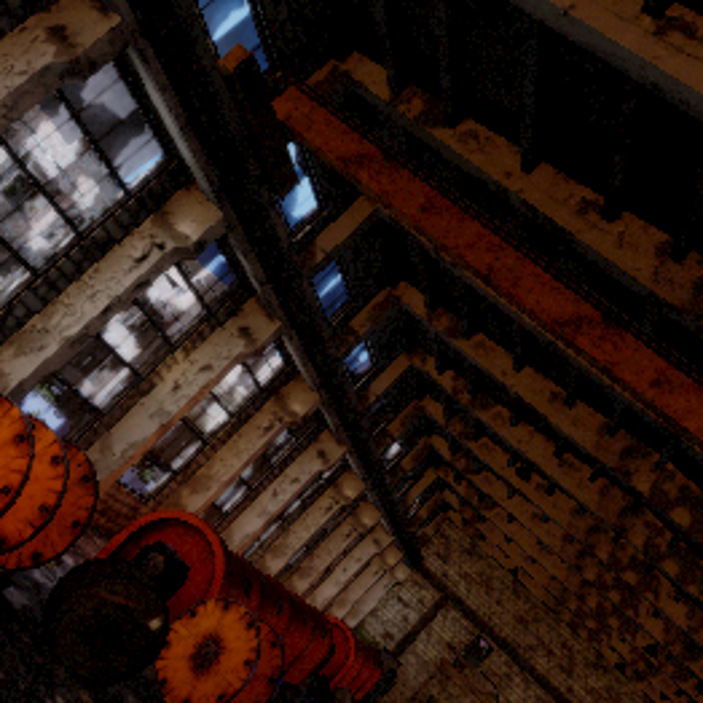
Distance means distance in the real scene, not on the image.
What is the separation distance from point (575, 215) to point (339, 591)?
28762 mm

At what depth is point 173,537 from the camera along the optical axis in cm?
1743

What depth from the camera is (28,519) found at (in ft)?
36.9

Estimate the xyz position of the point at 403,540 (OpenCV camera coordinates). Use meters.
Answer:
(2.70, 9.36, 41.84)

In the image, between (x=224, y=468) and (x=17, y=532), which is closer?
(x=17, y=532)

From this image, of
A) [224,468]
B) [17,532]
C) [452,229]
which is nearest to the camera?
[17,532]

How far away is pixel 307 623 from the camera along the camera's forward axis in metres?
24.5

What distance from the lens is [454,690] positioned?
45066 millimetres

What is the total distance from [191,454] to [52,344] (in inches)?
329

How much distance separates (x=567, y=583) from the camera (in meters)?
37.7

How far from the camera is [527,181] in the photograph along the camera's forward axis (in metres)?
14.9

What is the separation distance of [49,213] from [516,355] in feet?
88.1

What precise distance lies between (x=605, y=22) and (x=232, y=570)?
12611 mm

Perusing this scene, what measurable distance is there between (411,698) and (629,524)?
23.4 metres

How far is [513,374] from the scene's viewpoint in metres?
23.1

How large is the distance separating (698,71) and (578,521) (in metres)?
22.5

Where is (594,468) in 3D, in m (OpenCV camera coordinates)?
(7.23, 3.47, 24.71)

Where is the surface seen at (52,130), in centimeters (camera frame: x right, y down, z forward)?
(-1262, -940, 3843)

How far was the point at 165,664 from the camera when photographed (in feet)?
48.1

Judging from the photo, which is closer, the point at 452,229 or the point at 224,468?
the point at 452,229

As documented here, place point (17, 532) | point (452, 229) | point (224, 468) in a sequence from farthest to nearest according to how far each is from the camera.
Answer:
point (224, 468)
point (452, 229)
point (17, 532)

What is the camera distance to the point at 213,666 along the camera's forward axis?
46.8ft
